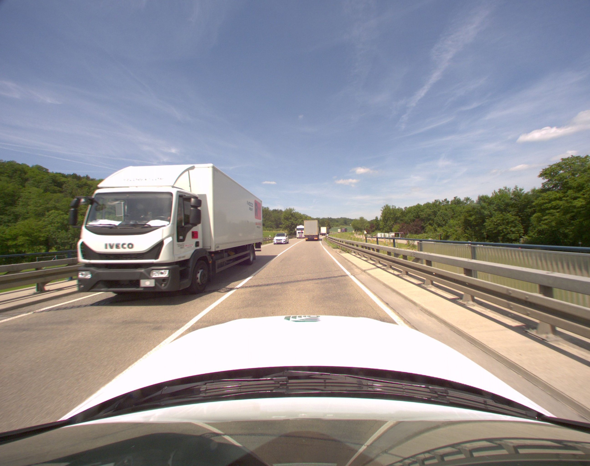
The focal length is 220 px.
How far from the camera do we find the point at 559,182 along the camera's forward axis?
37.9 m

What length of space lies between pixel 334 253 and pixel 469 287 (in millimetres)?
12739

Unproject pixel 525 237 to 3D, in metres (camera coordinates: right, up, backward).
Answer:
(49.05, -1.22, -47.73)

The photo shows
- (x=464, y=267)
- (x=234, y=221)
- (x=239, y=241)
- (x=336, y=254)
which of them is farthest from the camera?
(x=336, y=254)

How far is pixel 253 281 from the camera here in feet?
24.0

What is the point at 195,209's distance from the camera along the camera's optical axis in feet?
19.4

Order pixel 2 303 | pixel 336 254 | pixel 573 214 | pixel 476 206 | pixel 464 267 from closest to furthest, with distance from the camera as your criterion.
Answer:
pixel 464 267 → pixel 2 303 → pixel 336 254 → pixel 573 214 → pixel 476 206

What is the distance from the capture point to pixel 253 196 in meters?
11.5

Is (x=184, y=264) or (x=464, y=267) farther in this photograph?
(x=184, y=264)

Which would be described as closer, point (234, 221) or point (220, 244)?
point (220, 244)

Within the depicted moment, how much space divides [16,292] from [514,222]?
243ft

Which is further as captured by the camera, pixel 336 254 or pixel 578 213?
pixel 578 213

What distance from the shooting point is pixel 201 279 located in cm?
600

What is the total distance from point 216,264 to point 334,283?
147 inches

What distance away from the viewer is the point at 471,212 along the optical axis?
64498 millimetres

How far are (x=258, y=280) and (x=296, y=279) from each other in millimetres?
1274

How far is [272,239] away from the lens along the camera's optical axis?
38.9 m

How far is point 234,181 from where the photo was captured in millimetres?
8574

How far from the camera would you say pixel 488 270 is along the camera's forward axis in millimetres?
3630

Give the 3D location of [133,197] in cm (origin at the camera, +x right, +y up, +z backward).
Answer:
(-454, 94, -606)

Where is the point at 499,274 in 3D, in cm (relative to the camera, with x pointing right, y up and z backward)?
(306, -65, -338)

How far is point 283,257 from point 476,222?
72674 millimetres

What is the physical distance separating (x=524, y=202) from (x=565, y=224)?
701 inches
